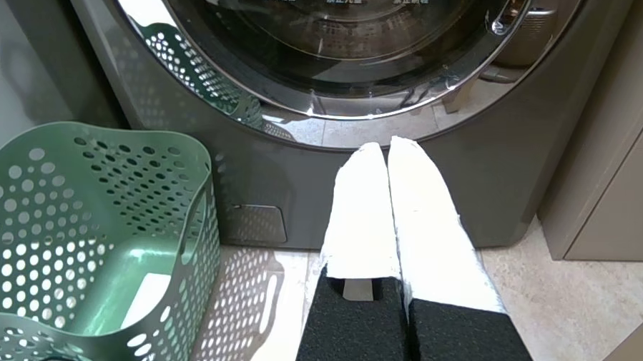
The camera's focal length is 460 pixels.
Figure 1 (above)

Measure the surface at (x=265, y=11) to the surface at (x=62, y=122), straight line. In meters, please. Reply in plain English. Measured in 3D, the distance from the surface at (x=265, y=11) to the surface at (x=62, y=122) is 0.380 meters.
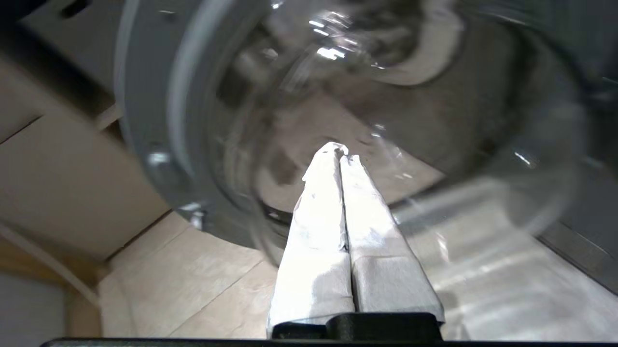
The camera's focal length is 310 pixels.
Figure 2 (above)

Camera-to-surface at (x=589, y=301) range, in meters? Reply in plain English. The photo places the surface at (x=589, y=301) at a depth of 0.620 meters.
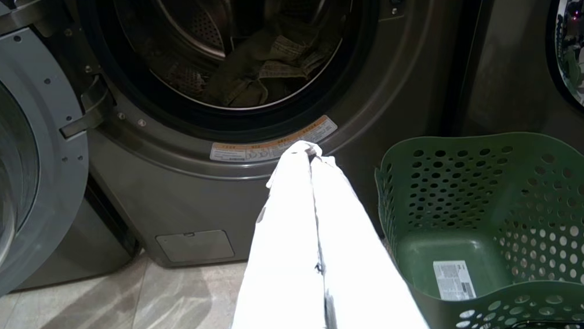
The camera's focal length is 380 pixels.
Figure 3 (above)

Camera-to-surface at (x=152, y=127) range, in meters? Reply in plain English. From the viewpoint of this photo, the surface at (x=152, y=127) is 0.653 meters away.
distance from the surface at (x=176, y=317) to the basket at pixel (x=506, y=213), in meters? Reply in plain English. Between the surface at (x=176, y=317) and the basket at pixel (x=506, y=213), the distance is 0.736 meters.
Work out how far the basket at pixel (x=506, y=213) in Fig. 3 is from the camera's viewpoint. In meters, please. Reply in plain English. The estimated depth of the basket at pixel (x=506, y=213) in Fig. 3 from the camera is 0.784 meters.
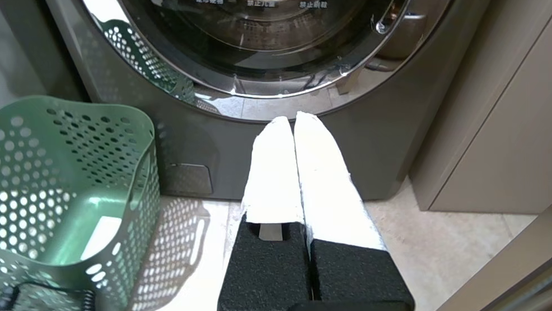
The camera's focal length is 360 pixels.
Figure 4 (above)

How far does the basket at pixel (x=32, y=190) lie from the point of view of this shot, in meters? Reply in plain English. The z-distance from the camera to the basket at pixel (x=32, y=190) is 0.730 meters.
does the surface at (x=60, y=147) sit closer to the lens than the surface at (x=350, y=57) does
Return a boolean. False
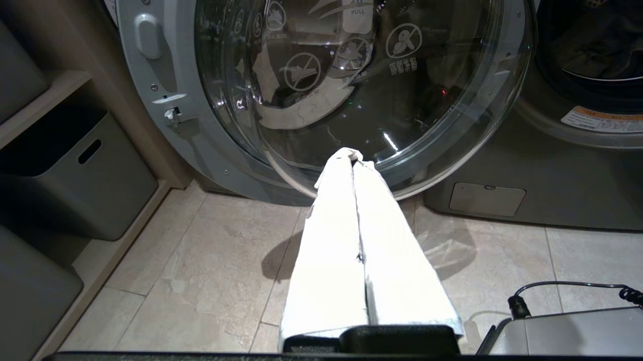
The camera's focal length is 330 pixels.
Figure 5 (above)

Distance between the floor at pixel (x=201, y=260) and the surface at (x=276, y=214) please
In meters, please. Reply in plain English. The distance separating the floor at pixel (x=201, y=260) and the surface at (x=276, y=214) is roughly 0.246 meters.
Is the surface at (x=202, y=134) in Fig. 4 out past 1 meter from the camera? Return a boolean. False
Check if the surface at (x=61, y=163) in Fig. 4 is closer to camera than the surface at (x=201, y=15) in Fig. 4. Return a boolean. False
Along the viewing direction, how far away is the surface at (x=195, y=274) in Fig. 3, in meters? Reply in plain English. As far as I can tell, the surface at (x=195, y=274) in Fig. 3 is 0.892 meters from the camera.
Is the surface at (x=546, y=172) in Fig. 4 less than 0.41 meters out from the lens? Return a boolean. False
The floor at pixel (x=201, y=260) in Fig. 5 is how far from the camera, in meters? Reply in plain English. The estimated depth of the floor at pixel (x=201, y=260) in Fig. 5 from the camera is 0.919 meters.
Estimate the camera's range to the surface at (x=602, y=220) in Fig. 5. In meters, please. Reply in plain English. The surface at (x=602, y=220) in Fig. 5 sits 0.779 meters from the camera.
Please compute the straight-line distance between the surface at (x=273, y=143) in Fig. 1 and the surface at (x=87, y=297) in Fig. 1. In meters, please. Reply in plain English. The direct distance between the surface at (x=273, y=143) in Fig. 1 and the surface at (x=87, y=297) in Fig. 1 works out to 0.445 meters.
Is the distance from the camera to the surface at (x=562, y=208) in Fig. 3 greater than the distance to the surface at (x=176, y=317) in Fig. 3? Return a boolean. False
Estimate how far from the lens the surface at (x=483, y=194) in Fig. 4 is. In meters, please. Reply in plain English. As far as I can tell, the surface at (x=483, y=194) in Fig. 4 is 0.843 meters from the camera.
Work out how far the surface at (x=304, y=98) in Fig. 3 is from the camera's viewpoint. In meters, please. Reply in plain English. The estimated depth of the surface at (x=304, y=98) in Fig. 3 from the camera is 0.714 meters.
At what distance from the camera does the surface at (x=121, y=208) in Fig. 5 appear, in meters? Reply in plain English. The z-distance from the camera to the surface at (x=121, y=208) in Fig. 5 is 0.932 meters.
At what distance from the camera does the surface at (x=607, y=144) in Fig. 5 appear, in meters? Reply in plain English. In camera coordinates, the surface at (x=607, y=144) in Fig. 5 has a depth of 0.630 meters.
